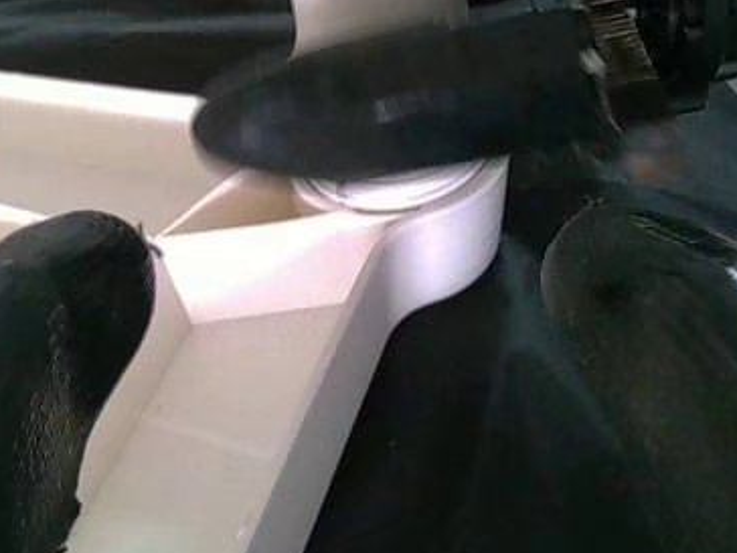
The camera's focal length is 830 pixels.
Question: Are the camera and pixel 709,509 separated by more than 4.1 centimeters? Yes or no?
Answer: Yes

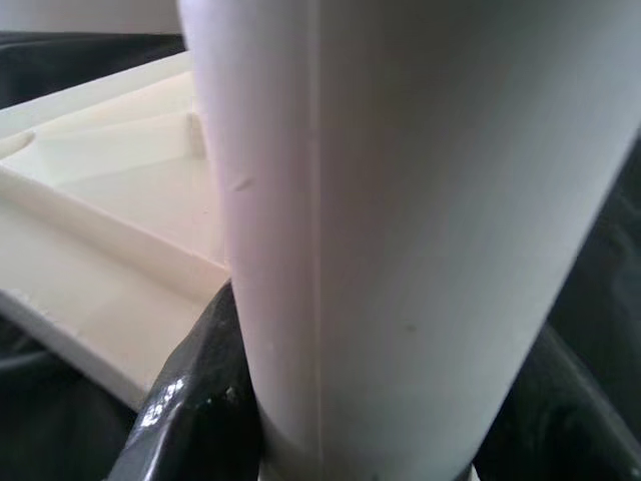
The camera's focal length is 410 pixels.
Question: Are the camera and pixel 265,431 separated by more than 3 centimeters? Yes or no?
Answer: Yes

